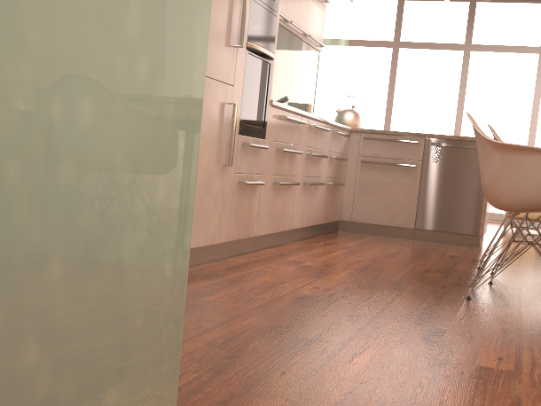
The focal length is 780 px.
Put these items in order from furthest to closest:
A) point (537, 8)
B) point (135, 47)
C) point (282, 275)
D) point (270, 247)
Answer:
point (537, 8), point (270, 247), point (282, 275), point (135, 47)

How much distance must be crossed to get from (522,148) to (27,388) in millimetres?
2908

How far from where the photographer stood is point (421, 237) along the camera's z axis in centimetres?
668

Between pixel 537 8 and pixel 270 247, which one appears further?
pixel 537 8

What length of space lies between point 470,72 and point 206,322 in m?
9.76

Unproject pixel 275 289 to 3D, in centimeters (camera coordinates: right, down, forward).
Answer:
(2, 37, 332)

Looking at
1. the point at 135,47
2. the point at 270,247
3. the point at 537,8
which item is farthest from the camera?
the point at 537,8

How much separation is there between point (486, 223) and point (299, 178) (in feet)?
7.63

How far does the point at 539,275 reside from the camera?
4895 millimetres

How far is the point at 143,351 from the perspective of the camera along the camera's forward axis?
4.29ft

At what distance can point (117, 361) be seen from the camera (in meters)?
1.22

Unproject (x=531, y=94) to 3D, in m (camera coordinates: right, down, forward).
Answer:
(3.66, -1.52, 11.25)

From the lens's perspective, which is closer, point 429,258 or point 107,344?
point 107,344

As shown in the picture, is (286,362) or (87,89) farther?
(286,362)

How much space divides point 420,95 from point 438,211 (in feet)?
17.7

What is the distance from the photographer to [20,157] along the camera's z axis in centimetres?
93

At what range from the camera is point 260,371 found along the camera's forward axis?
77.9 inches

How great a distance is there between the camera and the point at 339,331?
2.59 m

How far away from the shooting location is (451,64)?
38.0 feet

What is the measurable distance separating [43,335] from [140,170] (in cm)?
33

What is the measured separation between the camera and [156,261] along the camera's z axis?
1322 mm

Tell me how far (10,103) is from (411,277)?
11.4ft

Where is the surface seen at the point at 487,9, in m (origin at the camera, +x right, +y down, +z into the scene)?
(3.07, -2.74, 11.41)
